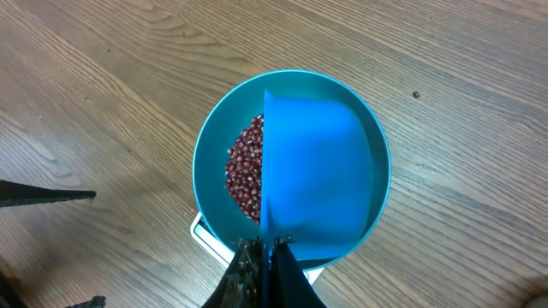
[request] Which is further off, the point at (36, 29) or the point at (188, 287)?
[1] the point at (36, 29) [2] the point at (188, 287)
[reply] [1]
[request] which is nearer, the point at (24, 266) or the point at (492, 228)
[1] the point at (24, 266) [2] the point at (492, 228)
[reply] [2]
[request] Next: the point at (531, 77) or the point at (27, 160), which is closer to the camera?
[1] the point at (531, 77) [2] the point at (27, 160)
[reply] [1]
